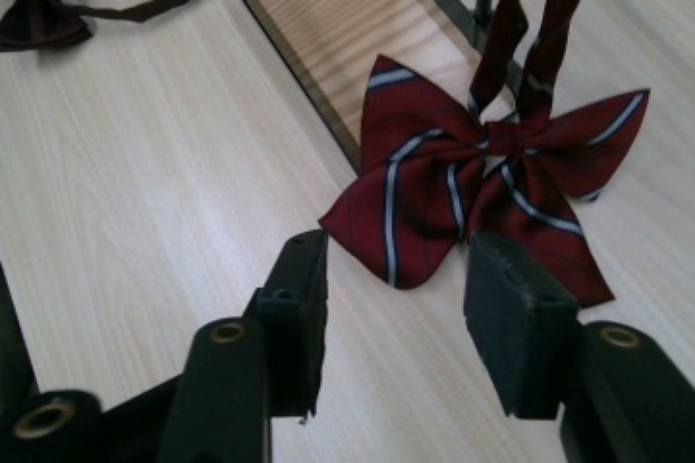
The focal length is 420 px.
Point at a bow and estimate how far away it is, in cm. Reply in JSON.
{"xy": [433, 191], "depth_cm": 20.7}
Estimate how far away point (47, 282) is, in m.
0.27
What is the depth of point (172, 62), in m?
0.28
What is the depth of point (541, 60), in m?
0.15
